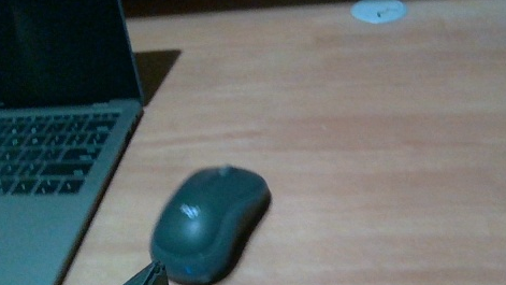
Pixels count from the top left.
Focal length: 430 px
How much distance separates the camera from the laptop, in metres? 0.349
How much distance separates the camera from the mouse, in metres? 0.265
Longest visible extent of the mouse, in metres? 0.089
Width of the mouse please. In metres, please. 0.059
